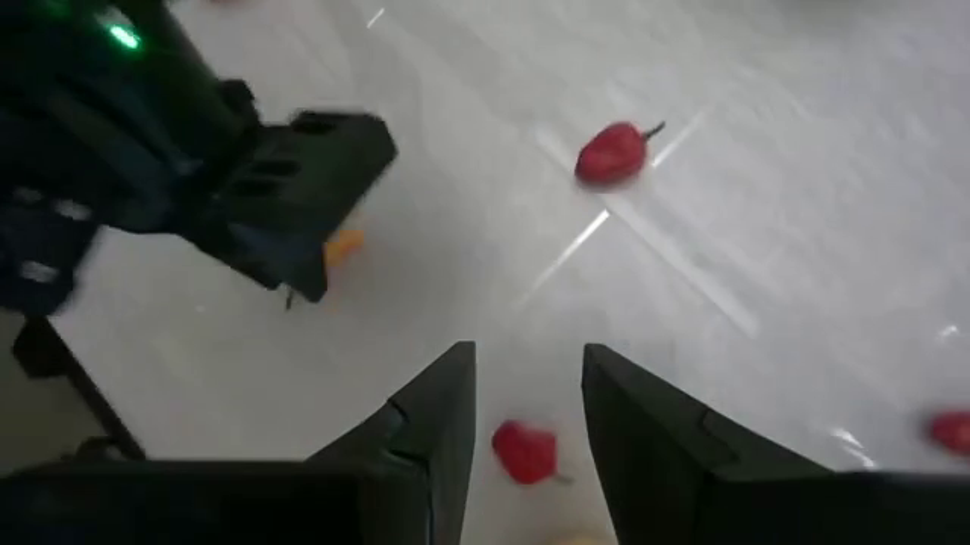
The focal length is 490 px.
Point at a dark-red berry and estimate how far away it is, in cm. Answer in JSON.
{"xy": [525, 451], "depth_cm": 25.3}
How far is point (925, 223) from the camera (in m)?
0.248
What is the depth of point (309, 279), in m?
0.237
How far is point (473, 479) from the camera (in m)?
0.277
